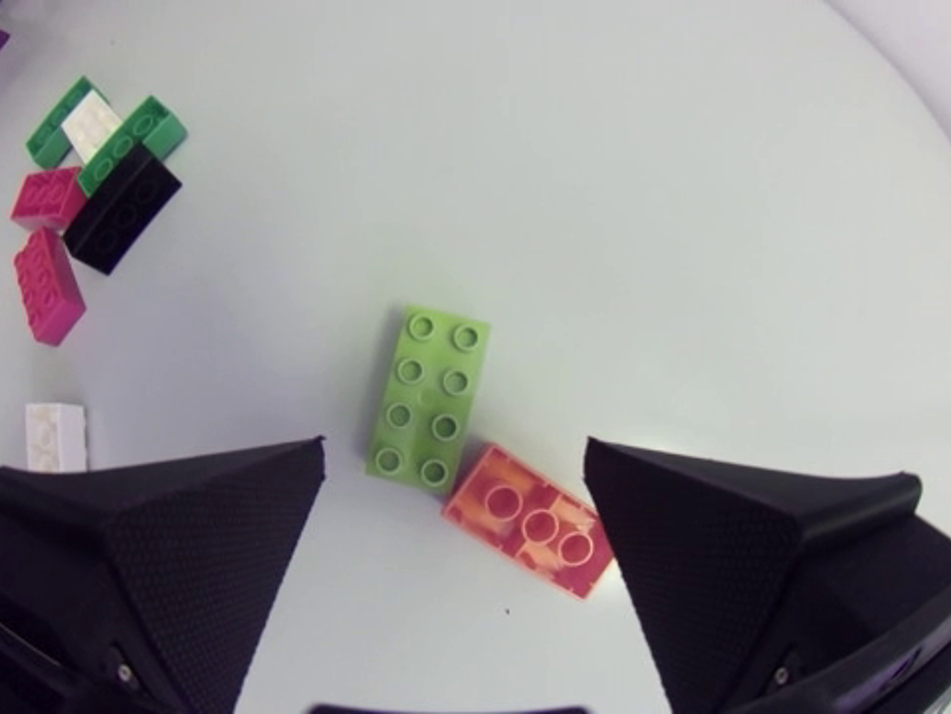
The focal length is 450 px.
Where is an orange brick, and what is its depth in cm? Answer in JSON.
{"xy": [533, 518], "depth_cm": 14.7}
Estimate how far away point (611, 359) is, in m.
0.178
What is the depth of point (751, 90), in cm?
21.6
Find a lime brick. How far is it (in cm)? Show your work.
Location: (428, 397)
Endpoints: (406, 483), (448, 313)
Size in pixels = √((448 - 406)² + (483 - 313)²) = 175 px
True size ≈ 6.2 cm
Distance = focal length × true size / size in pixels = 450 × 6.2 / 175 = 15.9 cm
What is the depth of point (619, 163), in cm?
19.8
